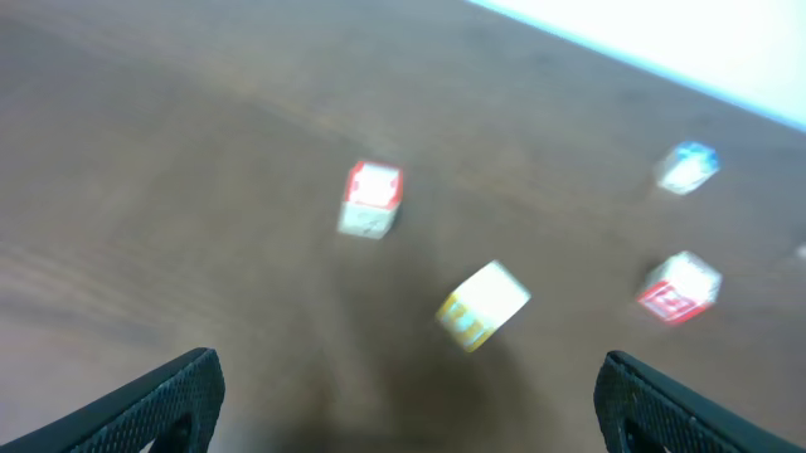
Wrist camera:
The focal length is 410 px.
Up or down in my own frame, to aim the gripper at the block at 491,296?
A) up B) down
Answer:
B
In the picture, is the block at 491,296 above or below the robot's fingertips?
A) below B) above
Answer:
B
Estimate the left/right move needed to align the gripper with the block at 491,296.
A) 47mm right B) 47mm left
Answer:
A
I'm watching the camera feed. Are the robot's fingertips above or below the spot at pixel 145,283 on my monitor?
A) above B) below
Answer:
B
